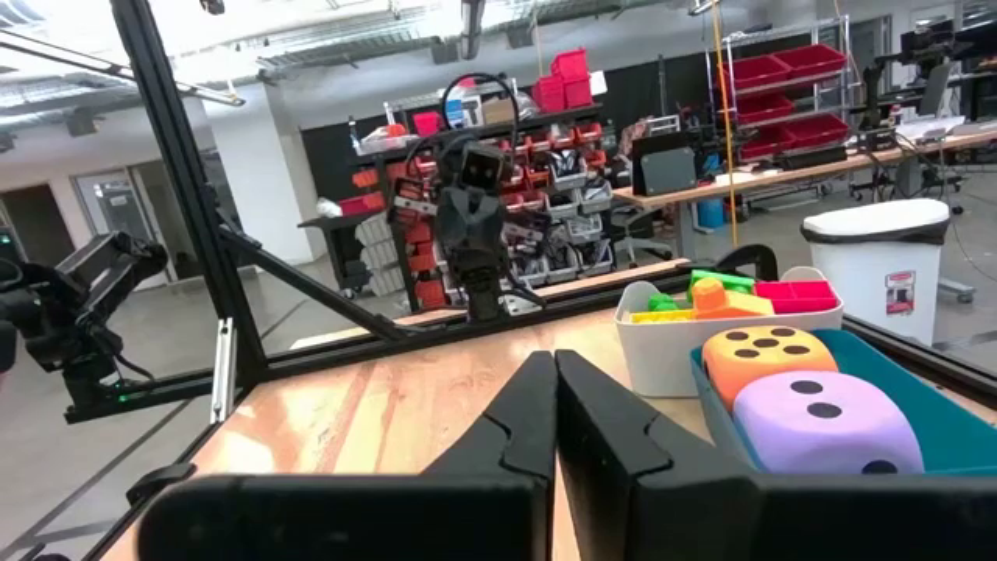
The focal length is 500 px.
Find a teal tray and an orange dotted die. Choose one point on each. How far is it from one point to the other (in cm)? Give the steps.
Teal tray: pixel (957, 438), depth ≈ 28.2 cm
Orange dotted die: pixel (750, 352), depth ≈ 36.9 cm
Gap in the image plane ≈ 8.3 cm
Depth gap = 36.9 - 28.2 = 8.7 cm
Distance = √(gap in the image plane² + depth gap²) = √(8.3² + 8.7²) = 12.0 cm
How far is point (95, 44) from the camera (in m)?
4.008
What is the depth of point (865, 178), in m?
4.668
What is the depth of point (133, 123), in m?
4.772
